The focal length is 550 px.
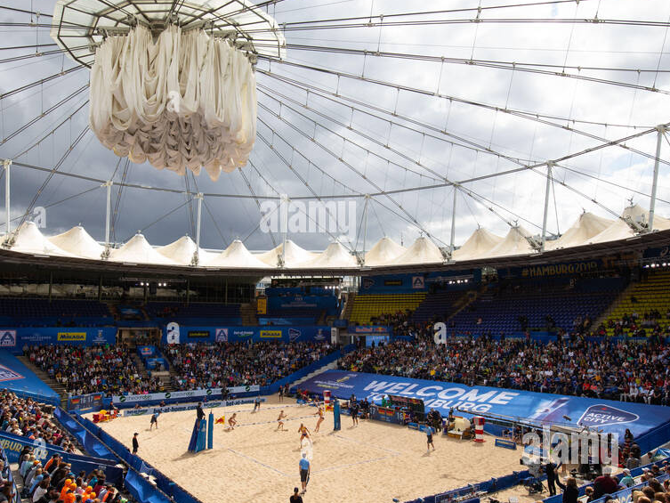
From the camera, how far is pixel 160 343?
50801mm

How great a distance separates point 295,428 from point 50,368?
2137cm

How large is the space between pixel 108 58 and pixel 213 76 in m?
3.00

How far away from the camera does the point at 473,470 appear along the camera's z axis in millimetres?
23291

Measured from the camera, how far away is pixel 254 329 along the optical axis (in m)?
53.7

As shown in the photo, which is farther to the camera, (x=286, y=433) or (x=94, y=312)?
(x=94, y=312)

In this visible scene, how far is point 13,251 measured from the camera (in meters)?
37.0

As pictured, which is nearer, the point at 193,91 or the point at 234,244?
the point at 193,91

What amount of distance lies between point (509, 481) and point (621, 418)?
10561mm

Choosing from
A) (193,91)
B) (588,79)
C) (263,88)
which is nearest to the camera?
(193,91)

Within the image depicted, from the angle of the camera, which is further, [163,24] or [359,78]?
[359,78]

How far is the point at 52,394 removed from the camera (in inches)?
1456

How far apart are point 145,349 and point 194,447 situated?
2383 cm

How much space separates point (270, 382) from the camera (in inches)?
1814

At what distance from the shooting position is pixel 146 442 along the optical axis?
27704mm

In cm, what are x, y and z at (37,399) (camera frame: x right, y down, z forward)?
(-1918, 953, 3413)

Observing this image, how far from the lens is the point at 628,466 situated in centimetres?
2069

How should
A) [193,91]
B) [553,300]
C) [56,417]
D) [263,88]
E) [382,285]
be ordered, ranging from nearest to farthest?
1. [193,91]
2. [263,88]
3. [56,417]
4. [553,300]
5. [382,285]

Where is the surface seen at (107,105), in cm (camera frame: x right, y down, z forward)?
(-607, -387, 1430)

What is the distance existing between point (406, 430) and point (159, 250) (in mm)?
28885

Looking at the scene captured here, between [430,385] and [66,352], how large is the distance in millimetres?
28465

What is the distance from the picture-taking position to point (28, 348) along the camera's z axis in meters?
42.5

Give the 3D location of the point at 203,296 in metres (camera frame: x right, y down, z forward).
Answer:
(-14.97, 5.07, 61.02)
